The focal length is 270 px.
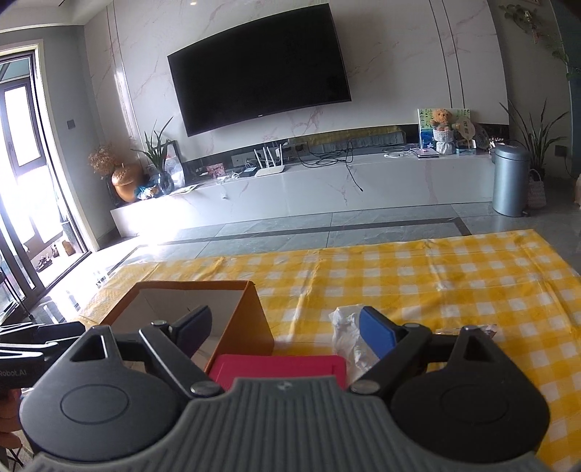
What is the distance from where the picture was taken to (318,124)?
1685 millimetres

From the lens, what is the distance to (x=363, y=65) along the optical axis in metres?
1.410

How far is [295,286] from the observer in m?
0.472

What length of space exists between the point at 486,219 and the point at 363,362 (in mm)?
1480

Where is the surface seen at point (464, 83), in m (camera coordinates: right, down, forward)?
(1.180, -1.060, 1.268)

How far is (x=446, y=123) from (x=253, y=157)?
4.433ft

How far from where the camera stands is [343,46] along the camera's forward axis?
1.369m

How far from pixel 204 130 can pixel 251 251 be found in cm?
97.1

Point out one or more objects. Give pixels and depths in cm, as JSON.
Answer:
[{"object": "crumpled white tissue", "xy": [345, 327], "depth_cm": 29.9}, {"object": "box", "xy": [251, 312], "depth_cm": 31.3}]

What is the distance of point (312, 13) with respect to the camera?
1200 mm

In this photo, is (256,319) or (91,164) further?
(91,164)

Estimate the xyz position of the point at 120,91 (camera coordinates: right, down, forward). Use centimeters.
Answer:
(-147.1, -135.7, 181.1)

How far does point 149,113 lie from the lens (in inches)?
73.94

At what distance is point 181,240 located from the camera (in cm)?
187.9

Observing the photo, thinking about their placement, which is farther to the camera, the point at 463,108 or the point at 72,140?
the point at 72,140

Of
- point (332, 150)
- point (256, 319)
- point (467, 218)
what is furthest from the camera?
point (332, 150)

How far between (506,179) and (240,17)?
1973 mm

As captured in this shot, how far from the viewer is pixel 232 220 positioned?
1.913 m
